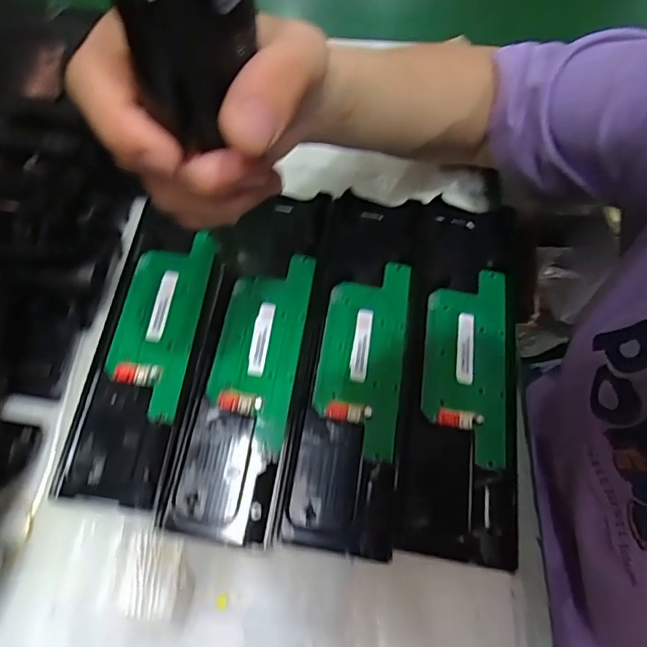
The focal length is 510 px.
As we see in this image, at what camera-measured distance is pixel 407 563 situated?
298 mm

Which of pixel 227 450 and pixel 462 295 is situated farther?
pixel 462 295

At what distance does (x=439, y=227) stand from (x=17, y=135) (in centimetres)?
29.8

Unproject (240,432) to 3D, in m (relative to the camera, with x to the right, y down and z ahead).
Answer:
(-0.053, 0.069, 0.326)

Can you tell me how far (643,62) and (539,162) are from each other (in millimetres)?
79

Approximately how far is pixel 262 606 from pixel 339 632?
4.4 centimetres

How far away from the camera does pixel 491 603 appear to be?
30.2 cm

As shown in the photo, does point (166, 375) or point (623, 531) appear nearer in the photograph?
point (623, 531)

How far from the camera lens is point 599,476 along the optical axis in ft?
1.009

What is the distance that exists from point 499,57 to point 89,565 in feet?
1.339

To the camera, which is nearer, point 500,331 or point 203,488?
point 203,488

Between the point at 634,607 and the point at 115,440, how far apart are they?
0.306 m

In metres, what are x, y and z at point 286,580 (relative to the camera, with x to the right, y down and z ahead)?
(-0.021, 0.145, 0.298)

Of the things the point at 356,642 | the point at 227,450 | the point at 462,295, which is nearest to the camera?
the point at 356,642

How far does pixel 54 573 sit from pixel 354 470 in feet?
0.599

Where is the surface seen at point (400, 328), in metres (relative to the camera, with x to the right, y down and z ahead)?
(0.052, 0.003, 0.351)

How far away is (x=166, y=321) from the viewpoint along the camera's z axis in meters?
0.346

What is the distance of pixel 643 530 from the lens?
0.905ft

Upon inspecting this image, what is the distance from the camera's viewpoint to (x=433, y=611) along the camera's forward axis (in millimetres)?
296

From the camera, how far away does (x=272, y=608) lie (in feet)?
0.967

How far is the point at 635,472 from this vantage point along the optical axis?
0.281 metres

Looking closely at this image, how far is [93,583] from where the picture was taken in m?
0.295

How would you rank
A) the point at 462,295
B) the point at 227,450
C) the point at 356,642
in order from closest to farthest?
1. the point at 356,642
2. the point at 227,450
3. the point at 462,295
